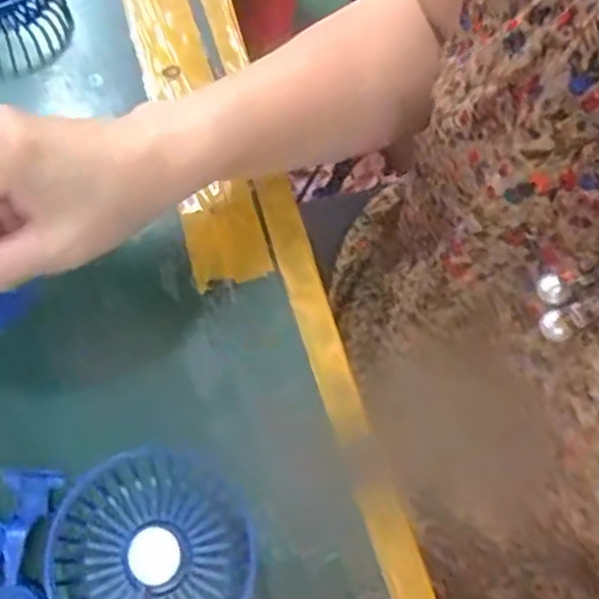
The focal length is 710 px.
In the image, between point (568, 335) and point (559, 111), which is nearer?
point (559, 111)

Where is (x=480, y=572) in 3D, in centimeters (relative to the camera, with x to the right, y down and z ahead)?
(9.8, 14.8, 41.8)

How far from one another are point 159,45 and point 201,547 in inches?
11.95

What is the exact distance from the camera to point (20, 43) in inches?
18.00

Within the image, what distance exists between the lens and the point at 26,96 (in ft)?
1.41

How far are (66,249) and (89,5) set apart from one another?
251 millimetres

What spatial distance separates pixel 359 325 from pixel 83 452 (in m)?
0.20

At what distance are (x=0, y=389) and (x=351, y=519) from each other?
0.19 metres

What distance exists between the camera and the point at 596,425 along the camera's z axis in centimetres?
26.0

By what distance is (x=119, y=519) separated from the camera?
1.137ft

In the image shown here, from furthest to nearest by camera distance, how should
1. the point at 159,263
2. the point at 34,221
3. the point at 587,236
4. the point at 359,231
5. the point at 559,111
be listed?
the point at 359,231 → the point at 159,263 → the point at 34,221 → the point at 587,236 → the point at 559,111

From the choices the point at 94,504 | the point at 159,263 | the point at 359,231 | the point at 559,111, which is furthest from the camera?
the point at 359,231

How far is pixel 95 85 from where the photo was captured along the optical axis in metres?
0.44

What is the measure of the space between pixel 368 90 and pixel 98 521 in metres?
0.26

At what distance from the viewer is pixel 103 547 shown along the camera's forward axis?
0.34 meters

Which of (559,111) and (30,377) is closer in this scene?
(559,111)

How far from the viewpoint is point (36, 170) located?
0.956 feet

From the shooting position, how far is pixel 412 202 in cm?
38.3

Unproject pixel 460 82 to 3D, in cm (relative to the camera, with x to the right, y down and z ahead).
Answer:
(6.8, -9.2, 30.1)

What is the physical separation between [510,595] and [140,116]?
32.2cm

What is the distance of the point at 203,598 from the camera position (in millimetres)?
339

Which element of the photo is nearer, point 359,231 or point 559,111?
point 559,111

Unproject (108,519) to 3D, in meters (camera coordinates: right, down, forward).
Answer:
(-0.092, 0.104, 0.346)
